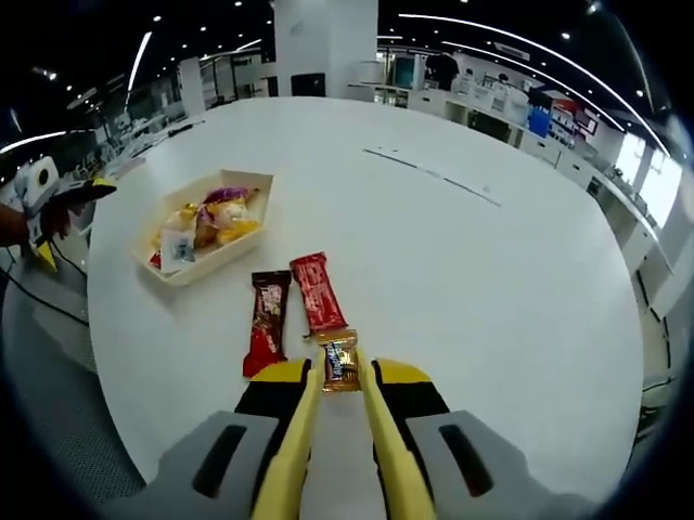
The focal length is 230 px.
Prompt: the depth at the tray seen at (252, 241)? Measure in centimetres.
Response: 22.2 cm.

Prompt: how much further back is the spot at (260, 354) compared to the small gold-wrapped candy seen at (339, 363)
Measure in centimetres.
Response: 3.4 cm.

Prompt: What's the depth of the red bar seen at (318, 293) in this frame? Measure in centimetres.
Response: 19.1 cm.

